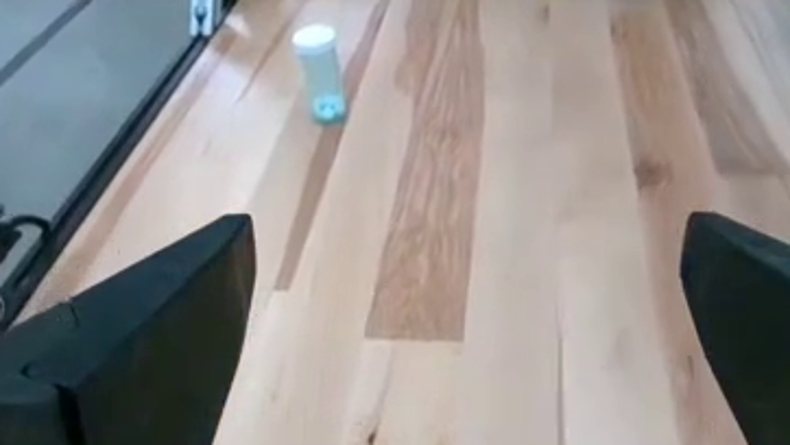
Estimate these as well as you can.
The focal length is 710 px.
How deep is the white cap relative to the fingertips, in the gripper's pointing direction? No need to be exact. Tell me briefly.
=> 13 inches forward.
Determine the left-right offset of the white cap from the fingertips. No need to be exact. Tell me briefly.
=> 3 inches to the left, approximately.
